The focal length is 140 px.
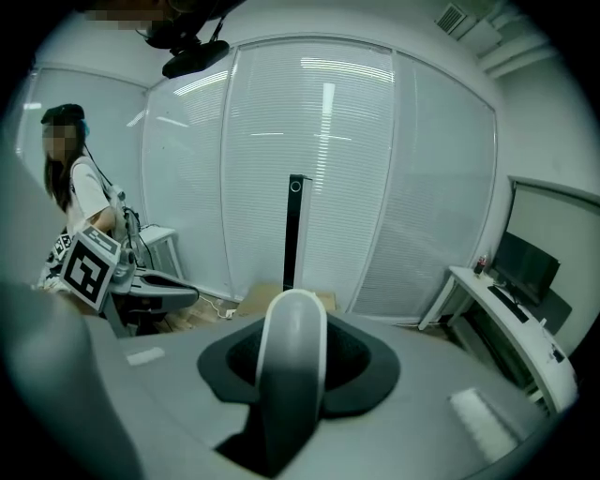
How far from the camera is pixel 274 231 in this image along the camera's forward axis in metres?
1.006

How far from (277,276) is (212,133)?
4.012 ft

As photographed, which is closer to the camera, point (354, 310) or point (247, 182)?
point (247, 182)

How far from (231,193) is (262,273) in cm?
68.0

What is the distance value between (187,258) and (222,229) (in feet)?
2.079

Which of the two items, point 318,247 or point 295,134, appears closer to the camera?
point 295,134

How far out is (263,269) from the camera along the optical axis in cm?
113.8

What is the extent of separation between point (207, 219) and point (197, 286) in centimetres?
85.0

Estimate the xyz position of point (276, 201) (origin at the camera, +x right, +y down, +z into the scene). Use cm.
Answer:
(-15.8, -26.5, 93.0)

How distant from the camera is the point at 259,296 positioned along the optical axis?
998 mm

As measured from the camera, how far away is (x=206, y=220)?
1.045 metres

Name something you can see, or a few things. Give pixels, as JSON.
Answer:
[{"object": "handle", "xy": [292, 367]}]

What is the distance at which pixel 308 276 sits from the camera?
1106mm

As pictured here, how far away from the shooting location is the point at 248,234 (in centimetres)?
104.1

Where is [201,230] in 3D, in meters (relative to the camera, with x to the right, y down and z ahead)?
(-0.857, -0.088, 1.087)

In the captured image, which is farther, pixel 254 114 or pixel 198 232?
pixel 198 232

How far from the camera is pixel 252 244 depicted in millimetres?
1066

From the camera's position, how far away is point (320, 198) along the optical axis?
88.8 cm
